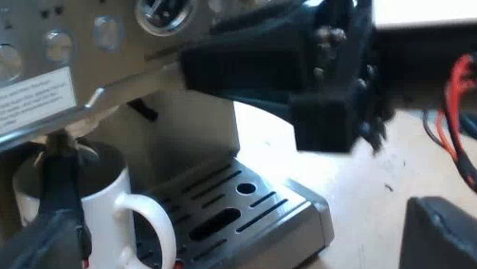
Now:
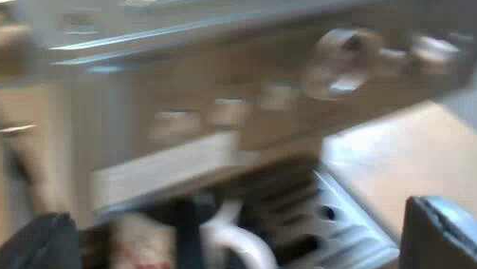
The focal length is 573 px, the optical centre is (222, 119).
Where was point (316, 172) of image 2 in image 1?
[234, 157]
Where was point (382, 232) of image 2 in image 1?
[302, 192]
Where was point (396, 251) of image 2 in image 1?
[314, 204]
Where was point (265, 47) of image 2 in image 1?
out of view
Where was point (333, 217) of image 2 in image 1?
[251, 190]
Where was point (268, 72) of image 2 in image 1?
[87, 6]
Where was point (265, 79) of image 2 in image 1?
[85, 13]
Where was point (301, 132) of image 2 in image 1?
[149, 70]
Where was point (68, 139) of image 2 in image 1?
out of view
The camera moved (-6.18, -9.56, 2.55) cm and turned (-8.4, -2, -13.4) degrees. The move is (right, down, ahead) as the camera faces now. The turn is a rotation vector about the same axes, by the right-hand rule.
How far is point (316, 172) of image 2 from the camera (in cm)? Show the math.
Match in image 1: (234, 157)
Lens distortion: small
Corrected for the turn = (234, 157) rotated by (8.4, 2, 13.4) degrees = (255, 78)
Parallax in y = 78 - 172 = -94 px
Pixels from centre = 78 - 119 = -41 px
Depth = (focal length * move down - pixels from centre * move ahead) / parallax = (573 * (-9.56) - (-41) * 2.55) / (-94) = (-5477.88 - (-104.55)) / (-94) = -5373.33 / (-94) = 57.2 cm
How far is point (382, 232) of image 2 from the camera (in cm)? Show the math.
Match in image 1: (302, 192)
Lens distortion: small
Corrected for the turn = (302, 192) rotated by (8.4, 2, 13.4) degrees = (312, 127)
Parallax in y = 127 - 232 = -105 px
Pixels from centre = 127 - 119 = 8 px
Depth = (focal length * move down - pixels from centre * move ahead) / parallax = (573 * (-9.56) - 8 * 2.55) / (-105) = (-5477.88 - 20.4) / (-105) = -5498.28 / (-105) = 52.4 cm
